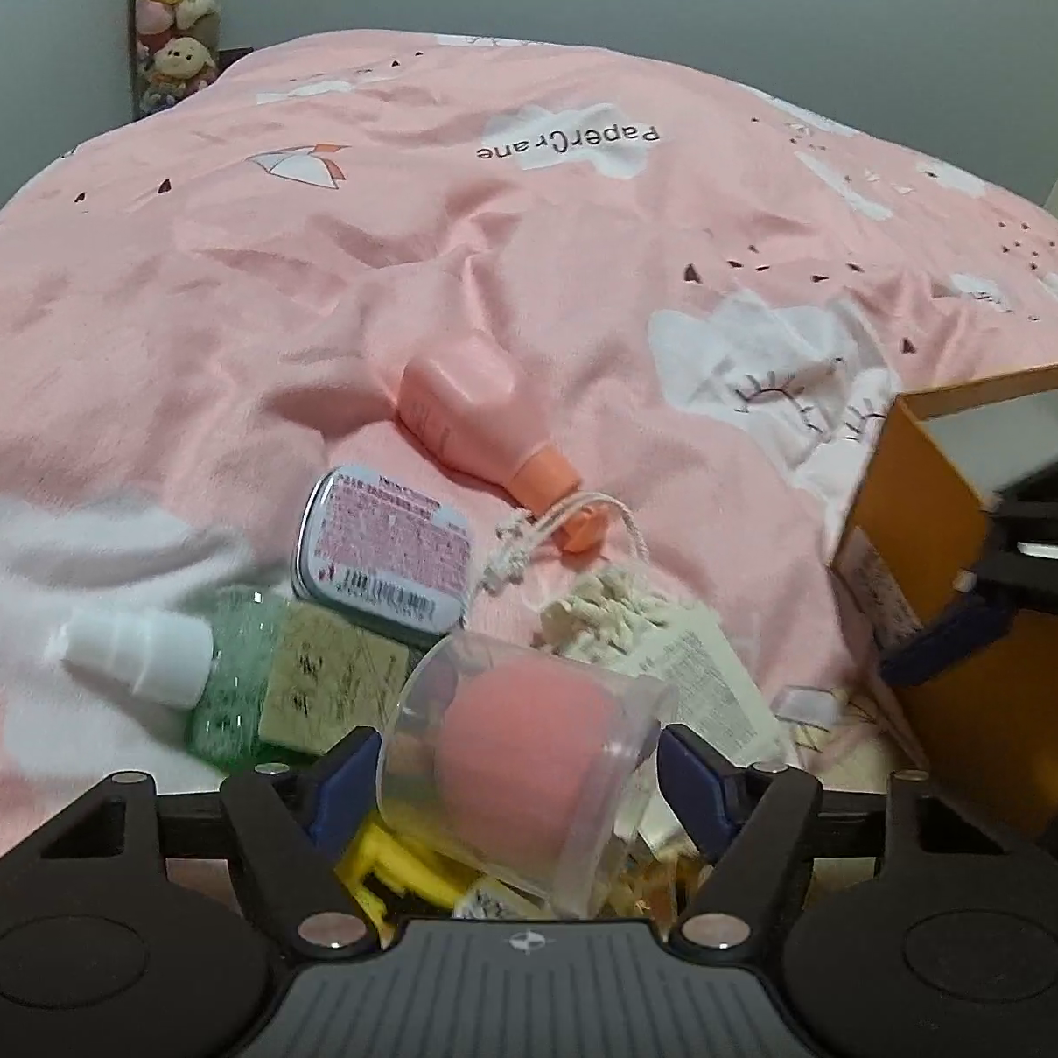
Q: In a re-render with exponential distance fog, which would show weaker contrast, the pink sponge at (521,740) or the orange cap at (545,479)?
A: The orange cap
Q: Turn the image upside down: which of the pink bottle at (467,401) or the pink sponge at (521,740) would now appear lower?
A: The pink bottle
